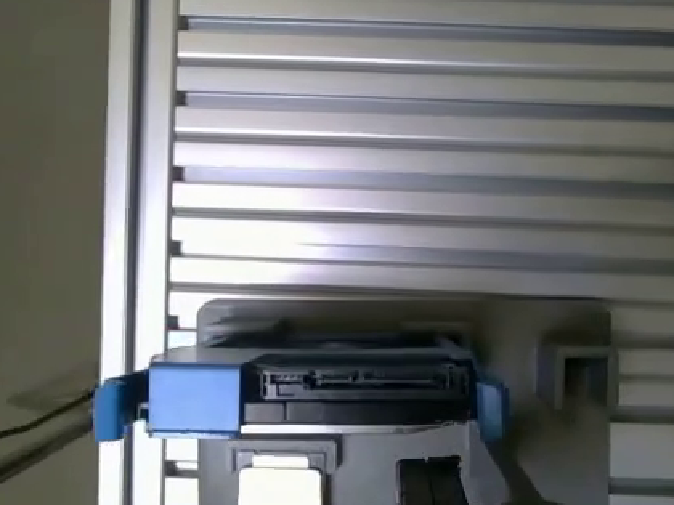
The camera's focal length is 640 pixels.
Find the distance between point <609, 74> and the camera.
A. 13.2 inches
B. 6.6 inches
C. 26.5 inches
A
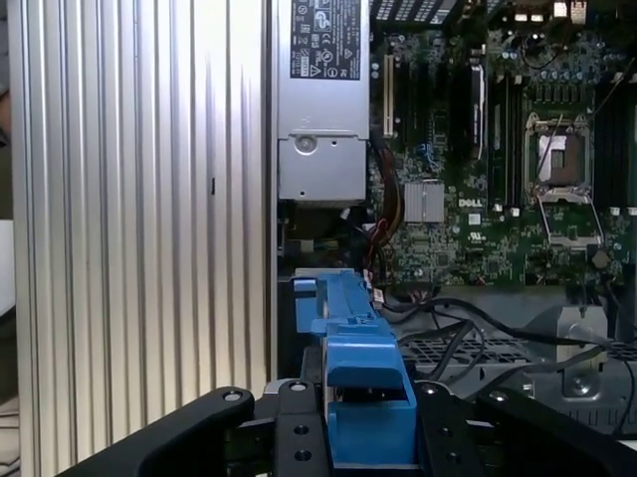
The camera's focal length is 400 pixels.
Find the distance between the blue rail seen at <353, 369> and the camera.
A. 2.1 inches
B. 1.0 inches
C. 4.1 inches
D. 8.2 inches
C
